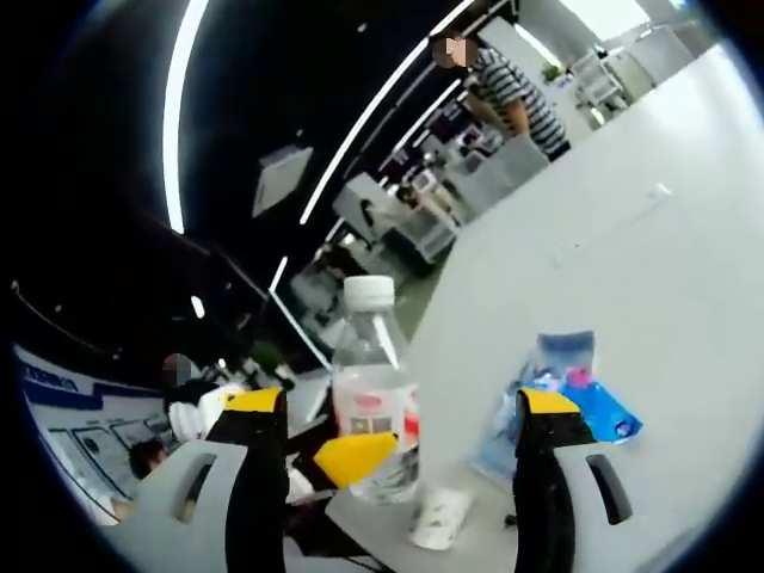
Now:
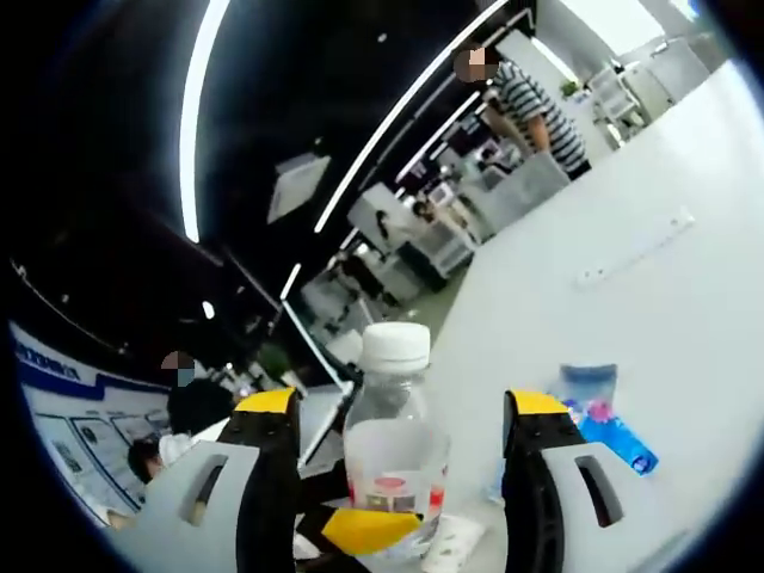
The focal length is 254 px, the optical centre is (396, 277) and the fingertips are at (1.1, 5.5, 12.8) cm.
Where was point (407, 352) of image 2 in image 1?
[376, 290]
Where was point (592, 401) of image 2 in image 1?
[571, 368]
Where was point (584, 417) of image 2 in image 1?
[563, 383]
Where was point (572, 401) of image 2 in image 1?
[550, 369]
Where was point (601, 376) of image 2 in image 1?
[578, 343]
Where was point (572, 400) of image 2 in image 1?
[550, 368]
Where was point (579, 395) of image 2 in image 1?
[557, 363]
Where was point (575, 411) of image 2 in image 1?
[554, 378]
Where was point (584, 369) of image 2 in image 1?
[560, 336]
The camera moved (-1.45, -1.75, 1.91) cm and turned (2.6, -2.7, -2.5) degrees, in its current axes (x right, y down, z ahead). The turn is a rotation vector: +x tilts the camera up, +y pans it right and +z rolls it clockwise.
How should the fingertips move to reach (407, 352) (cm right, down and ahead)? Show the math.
In image 1: (376, 290)
Lens distortion: small
With the camera's turn undone = (376, 290) rotated by (-2.6, 2.7, 2.5) degrees = (387, 301)
Shift in y = 301 - 352 = -51 px
Pixels from centre = 301 - 277 = 24 px
Depth = (focal length * move down - pixels from centre * move ahead) / shift = (254 * (-1.75) - 24 * 1.91) / (-51) = (-444.5 - 45.84) / (-51) = -490.34 / (-51) = 9.6 cm
Right of the camera = (x - centre x) * depth / focal length = (407 - 396) * 9.6 / 254 = 0.4 cm
Down from the camera = (y - centre y) * depth / focal length = (352 - 277) * 9.6 / 254 = 2.8 cm
From the fingertips = (right, down, depth) - fingertips = (0.4, 2.8, 9.6) - (1.1, 5.5, 12.8) = (-0.7, -2.7, -3.2) cm
Would closing now pinch that exact spot? no
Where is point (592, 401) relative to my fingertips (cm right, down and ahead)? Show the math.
In image 1: (571, 368)
Lens distortion: too large to triangulate
Depth by eye ~ 21.0 cm
Right of the camera ~ 23.8 cm
Down from the camera ~ 15.1 cm
From the fingertips = (right, down, depth) - fingertips = (23.8, 15.1, 21.0) - (1.1, 5.5, 12.8) = (22.7, 9.6, 8.2) cm
Would closing now pinch that exact spot? no
